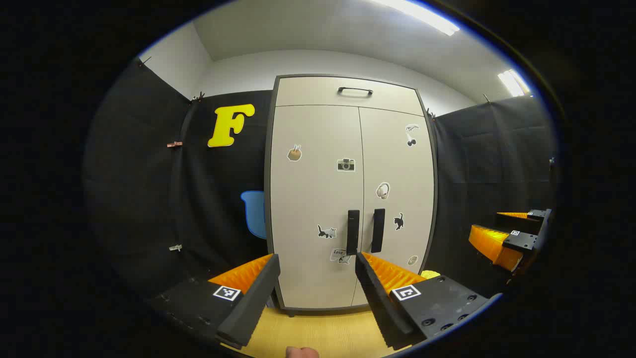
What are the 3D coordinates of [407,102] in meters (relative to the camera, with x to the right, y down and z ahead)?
(0.322, -0.319, 0.434)

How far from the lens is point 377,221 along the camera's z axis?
1.254ft

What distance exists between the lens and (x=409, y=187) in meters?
0.419

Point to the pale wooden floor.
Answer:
(323,333)

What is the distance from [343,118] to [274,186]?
11.63 inches

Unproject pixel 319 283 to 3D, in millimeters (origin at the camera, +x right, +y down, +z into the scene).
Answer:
(7, 370, 413)

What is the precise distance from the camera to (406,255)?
0.414 meters

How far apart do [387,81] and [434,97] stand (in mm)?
920

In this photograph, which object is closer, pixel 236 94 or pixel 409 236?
pixel 409 236

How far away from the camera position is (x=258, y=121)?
0.810m

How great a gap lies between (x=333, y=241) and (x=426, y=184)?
355mm

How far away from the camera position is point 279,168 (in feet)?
1.354

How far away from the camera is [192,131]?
2.298ft

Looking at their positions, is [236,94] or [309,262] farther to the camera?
[236,94]

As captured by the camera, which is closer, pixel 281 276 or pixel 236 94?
pixel 281 276

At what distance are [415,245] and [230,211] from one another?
2.877 ft

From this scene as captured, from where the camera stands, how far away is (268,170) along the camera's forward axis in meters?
0.409

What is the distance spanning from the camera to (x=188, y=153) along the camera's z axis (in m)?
0.690
